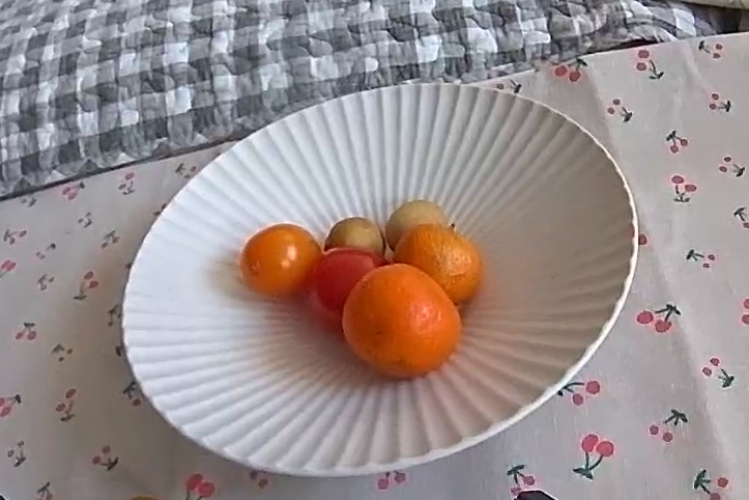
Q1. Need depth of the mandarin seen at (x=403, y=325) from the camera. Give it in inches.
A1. about 10.6 inches

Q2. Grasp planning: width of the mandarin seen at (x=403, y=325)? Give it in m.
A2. about 0.042 metres

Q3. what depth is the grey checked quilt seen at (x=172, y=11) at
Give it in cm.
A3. about 48.4 centimetres

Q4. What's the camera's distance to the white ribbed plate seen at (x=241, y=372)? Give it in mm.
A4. about 310 millimetres

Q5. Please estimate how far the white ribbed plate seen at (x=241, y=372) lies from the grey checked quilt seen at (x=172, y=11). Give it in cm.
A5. about 28.8 centimetres

